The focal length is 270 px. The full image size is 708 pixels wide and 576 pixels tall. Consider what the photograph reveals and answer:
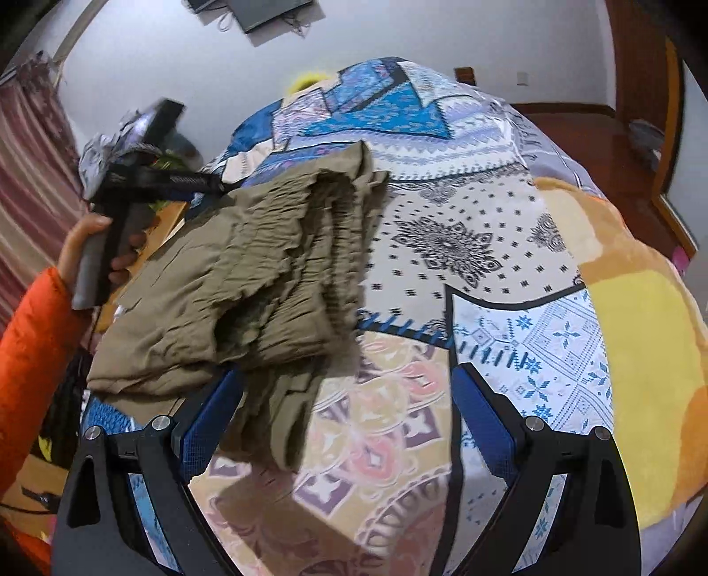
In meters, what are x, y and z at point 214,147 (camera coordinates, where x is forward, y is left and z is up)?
(1.492, 0.877, 0.971)

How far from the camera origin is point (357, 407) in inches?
4.76

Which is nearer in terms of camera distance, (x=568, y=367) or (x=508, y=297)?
(x=568, y=367)

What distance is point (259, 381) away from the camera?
0.420 ft

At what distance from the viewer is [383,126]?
15.58 inches

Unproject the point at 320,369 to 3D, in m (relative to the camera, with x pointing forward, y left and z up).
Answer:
(0.138, 0.013, -0.039)

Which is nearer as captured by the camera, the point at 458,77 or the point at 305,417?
the point at 305,417

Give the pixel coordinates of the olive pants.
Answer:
(248, 284)

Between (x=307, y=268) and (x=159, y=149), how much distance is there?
0.654 ft

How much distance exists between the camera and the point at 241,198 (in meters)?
0.202

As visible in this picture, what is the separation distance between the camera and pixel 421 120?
411 mm

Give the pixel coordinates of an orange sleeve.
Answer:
(31, 337)

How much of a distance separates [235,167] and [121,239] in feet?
1.856

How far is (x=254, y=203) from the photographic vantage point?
0.638 ft

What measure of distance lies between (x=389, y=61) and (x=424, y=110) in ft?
0.933

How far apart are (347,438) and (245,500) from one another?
5.8 centimetres

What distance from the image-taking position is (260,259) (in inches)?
6.12

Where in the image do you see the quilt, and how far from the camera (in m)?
(443, 239), 0.250 m

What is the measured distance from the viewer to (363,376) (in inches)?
5.24

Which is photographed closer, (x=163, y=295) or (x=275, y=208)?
(x=163, y=295)
